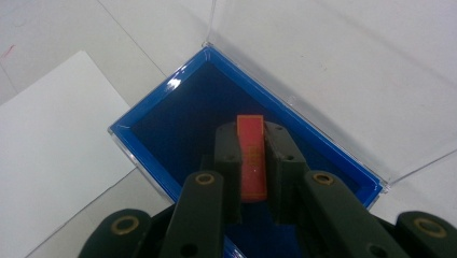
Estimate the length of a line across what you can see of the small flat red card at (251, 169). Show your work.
True size ≈ 3.5 cm
Opposite edges: (250, 115), (253, 201)
Size in the image = √((253 - 250)² + (201 - 115)²) = 86 px
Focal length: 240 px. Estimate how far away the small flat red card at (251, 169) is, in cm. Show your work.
Distance = focal length × true size / size in the image = 240 × 3.5 / 86 = 9.8 cm
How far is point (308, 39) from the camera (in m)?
0.172
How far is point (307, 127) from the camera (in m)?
0.131
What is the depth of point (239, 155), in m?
0.080
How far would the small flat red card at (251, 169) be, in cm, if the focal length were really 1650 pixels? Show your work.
Distance = focal length × true size / size in the image = 1650 × 3.5 / 86 = 67.2 cm
